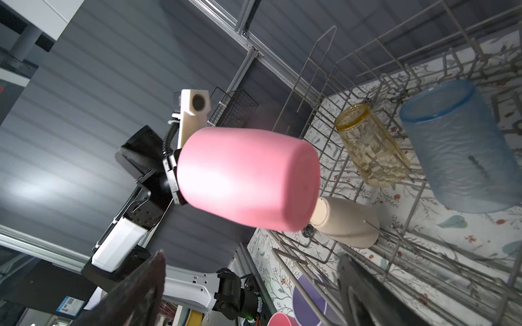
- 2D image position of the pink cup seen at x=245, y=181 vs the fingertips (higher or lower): Higher.
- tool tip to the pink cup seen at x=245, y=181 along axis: 0.039 metres.
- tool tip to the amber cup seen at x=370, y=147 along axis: 0.229 metres.
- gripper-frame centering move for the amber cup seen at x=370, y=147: Right by 0.200 metres and down by 0.034 metres.
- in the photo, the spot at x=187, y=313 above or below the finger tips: Below.
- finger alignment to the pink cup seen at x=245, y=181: Left by 0.006 metres and up by 0.023 metres.
